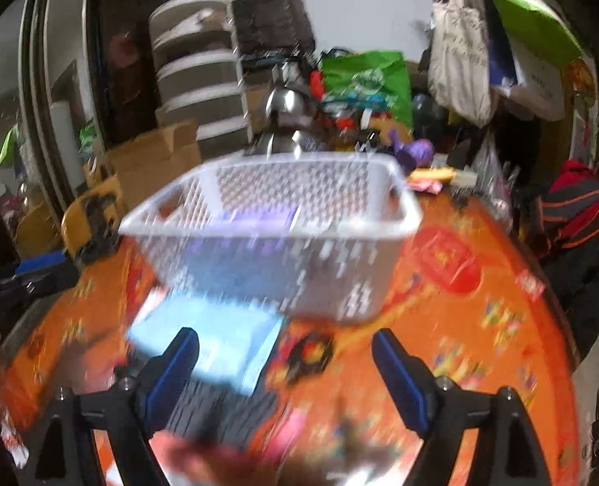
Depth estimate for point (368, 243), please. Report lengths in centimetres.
17.9 cm
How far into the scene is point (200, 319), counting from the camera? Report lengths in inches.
8.5 in
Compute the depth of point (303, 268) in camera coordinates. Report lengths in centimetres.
20.5 cm
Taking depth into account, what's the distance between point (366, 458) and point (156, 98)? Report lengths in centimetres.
144.9 cm
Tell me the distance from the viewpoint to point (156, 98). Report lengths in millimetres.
967 mm
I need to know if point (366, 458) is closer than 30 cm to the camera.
yes
